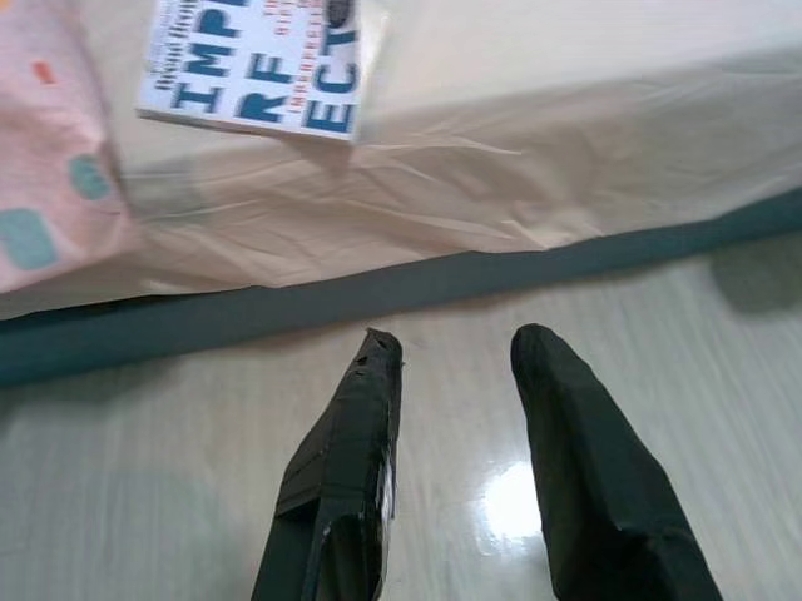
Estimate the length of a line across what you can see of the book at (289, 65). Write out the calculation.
Real size ≈ 21.2 cm
Opposite edges: (147, 53), (367, 72)
Apparent size = sqrt((367 - 147)^2 + (72 - 53)^2) = 221 px
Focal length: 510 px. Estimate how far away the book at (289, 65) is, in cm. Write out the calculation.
Distance = focal length * real size / apparent size = 510 * 21.2 / 221 = 48.9 cm
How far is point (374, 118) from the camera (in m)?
0.456
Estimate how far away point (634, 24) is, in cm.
47.9
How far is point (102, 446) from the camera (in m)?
0.770
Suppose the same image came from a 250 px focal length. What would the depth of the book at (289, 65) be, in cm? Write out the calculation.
Distance = focal length * real size / apparent size = 250 * 21.2 / 221 = 24.0 cm
